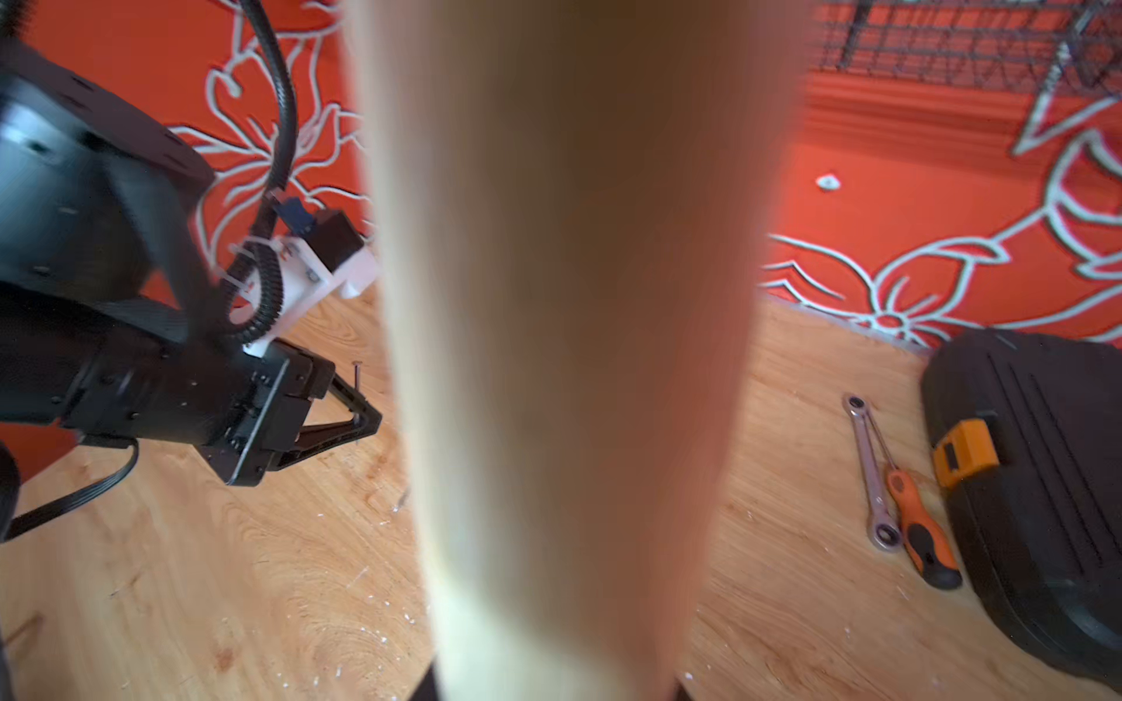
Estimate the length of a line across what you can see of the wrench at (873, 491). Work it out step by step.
Actual span ≈ 13.9 cm
Opposite edges: (848, 394), (889, 550)
Apparent span = √((889 - 848)² + (550 - 394)²) = 161 px
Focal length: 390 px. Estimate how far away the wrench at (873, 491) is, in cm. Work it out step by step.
Depth = focal length × actual span / apparent span = 390 × 13.9 / 161 = 33.7 cm
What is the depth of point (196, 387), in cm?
20.0
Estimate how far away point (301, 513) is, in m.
0.38
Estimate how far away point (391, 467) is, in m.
0.41
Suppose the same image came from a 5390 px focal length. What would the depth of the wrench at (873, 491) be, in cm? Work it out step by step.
Depth = focal length × actual span / apparent span = 5390 × 13.9 / 161 = 465.3 cm
